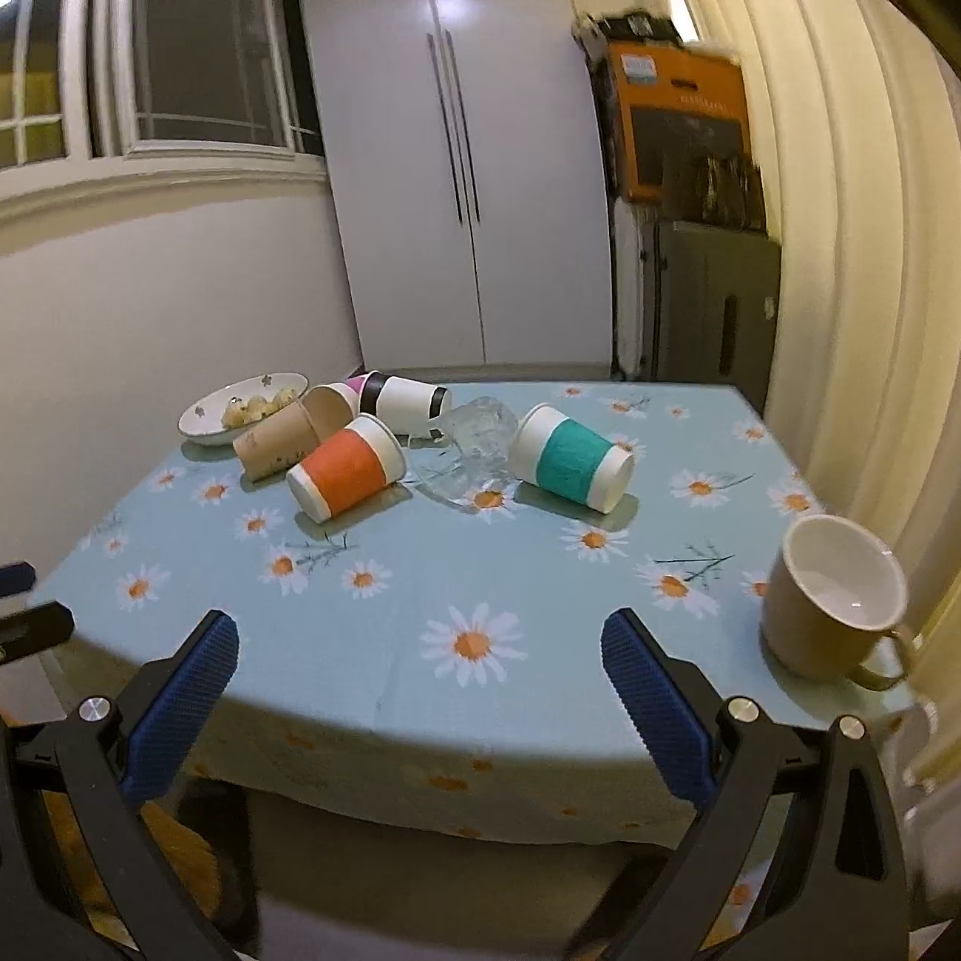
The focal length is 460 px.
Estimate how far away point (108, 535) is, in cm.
44.1
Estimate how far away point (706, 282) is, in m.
0.91
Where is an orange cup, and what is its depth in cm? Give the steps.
Location: (345, 477)
Edge pixels: (298, 502), (395, 437)
Span in the image = √((395 − 298)² + (502 − 437)²) = 117 px
Actual span ≈ 10.2 cm
Distance from the camera = focal length × actual span ÷ span in the image = 460 × 10.2 ÷ 117 = 40.1 cm
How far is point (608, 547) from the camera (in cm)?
32.7
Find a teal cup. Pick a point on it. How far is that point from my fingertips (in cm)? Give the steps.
Where the fingertips would meet: pixel (420, 615), depth ≈ 12.9 cm
Teal cup: pixel (574, 458), depth ≈ 34.4 cm
Forward = object depth − fingertip depth = 34.4 − 12.9 = 21.5 cm
Right of the fingertips ≈ 12.4 cm
Down from the fingertips ≈ -6.2 cm
Distance = √(forward² + right² + down²) = √(21.5² + 12.4² + (-6.2)²) = 25.6 cm
